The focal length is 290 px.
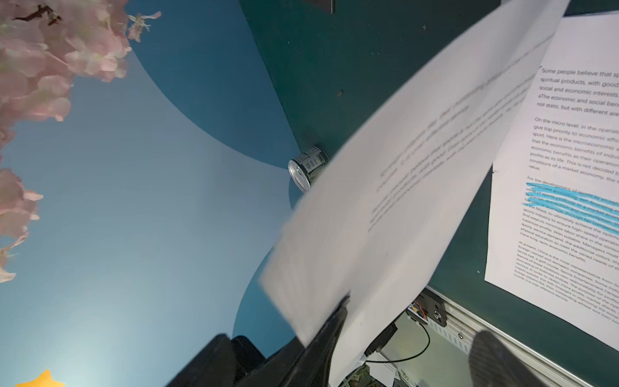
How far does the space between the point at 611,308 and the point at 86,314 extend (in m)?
0.820

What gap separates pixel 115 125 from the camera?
1.899 ft

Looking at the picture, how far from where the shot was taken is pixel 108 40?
279 millimetres

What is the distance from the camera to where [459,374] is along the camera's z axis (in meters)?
0.589

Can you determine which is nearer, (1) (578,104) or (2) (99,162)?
(1) (578,104)

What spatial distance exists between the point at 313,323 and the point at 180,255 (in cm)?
63.4

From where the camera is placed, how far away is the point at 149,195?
63.2 cm

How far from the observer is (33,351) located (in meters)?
0.604

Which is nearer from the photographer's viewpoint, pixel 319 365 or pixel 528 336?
pixel 319 365

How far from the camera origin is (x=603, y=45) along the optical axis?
166 mm

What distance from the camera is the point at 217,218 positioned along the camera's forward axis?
0.710 meters

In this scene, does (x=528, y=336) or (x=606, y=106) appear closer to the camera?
(x=606, y=106)

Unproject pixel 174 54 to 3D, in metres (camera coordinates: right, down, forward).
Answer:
(-0.251, -0.248, 0.587)

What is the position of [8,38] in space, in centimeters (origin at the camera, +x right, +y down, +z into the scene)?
(-20.4, -9.9, 22.7)

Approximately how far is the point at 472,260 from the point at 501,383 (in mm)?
355

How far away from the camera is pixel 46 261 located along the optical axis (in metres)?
0.580

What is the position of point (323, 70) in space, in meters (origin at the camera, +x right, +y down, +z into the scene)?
(0.026, -0.181, 0.454)

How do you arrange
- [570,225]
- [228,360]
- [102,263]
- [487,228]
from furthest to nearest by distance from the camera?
[102,263] → [487,228] → [570,225] → [228,360]

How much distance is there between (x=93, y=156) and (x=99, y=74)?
0.319 m

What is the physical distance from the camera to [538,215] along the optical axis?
0.864 feet

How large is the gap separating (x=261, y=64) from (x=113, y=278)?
0.512 meters

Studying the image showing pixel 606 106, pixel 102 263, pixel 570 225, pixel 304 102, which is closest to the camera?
pixel 606 106

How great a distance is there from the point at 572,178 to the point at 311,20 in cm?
37.0
